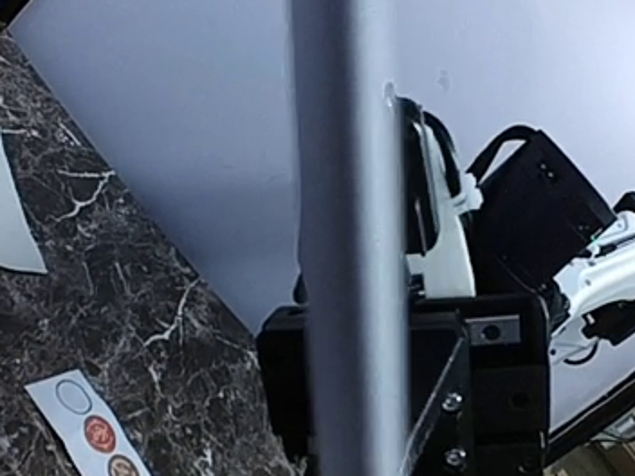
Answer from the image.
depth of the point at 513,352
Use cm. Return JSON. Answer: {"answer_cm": 20.7}
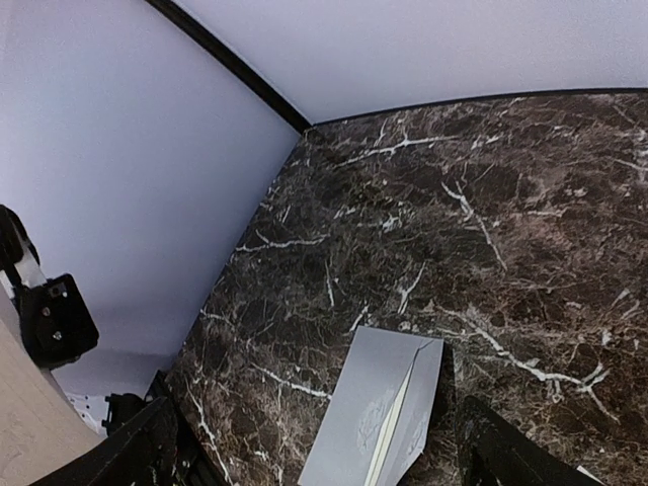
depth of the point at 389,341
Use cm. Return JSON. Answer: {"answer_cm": 38.7}
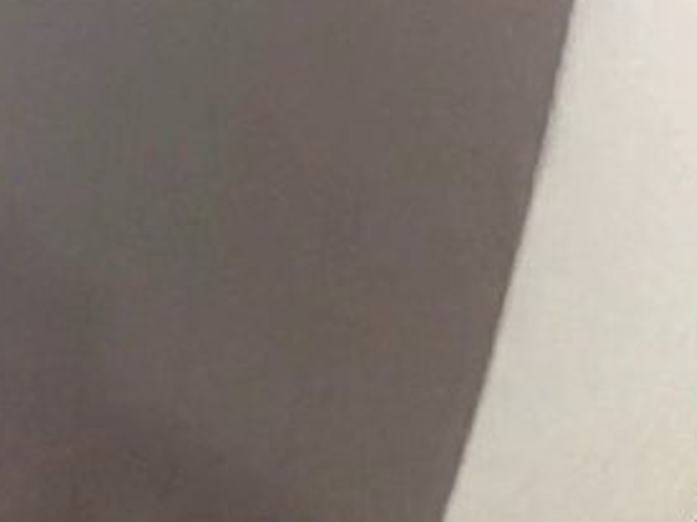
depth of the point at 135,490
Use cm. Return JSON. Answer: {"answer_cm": 8.4}
